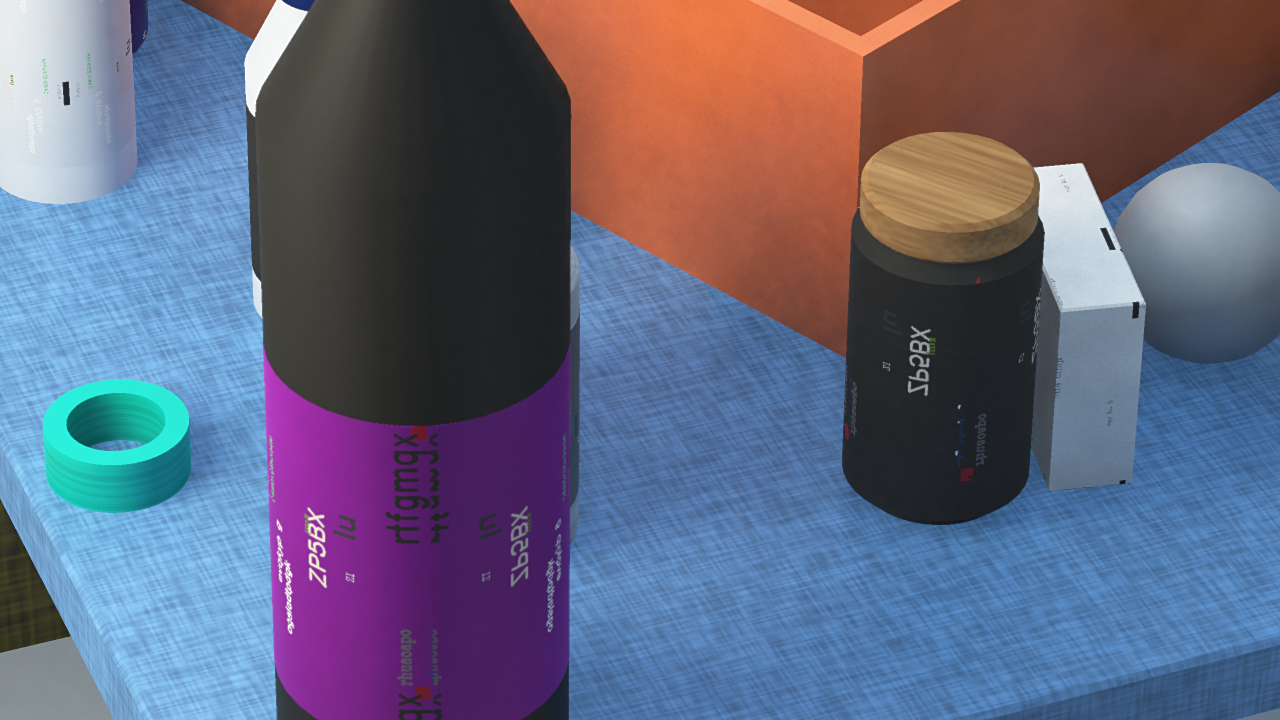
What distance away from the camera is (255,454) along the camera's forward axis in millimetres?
1768

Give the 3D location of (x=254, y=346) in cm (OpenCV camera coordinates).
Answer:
(-12.9, -0.5, 181.7)

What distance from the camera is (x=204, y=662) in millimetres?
1679

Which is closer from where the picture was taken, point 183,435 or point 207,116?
point 183,435

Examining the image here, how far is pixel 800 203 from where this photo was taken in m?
1.798

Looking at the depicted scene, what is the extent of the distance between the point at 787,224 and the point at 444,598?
0.296 meters

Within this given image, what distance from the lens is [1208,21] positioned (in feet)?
6.223

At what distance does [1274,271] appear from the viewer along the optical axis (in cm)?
177.7

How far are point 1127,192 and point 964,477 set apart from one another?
8.32 inches

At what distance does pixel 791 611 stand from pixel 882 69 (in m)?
0.183

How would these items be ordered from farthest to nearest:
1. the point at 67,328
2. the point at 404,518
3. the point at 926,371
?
the point at 67,328
the point at 926,371
the point at 404,518

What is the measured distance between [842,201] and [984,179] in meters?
0.100

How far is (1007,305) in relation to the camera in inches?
66.57

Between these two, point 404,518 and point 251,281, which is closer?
point 404,518

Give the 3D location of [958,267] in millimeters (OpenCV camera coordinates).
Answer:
(99, -29, 1680)

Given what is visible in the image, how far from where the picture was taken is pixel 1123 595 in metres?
1.712

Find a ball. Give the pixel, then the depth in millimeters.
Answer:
[1206,261], 1771 millimeters

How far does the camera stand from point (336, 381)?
1.516m
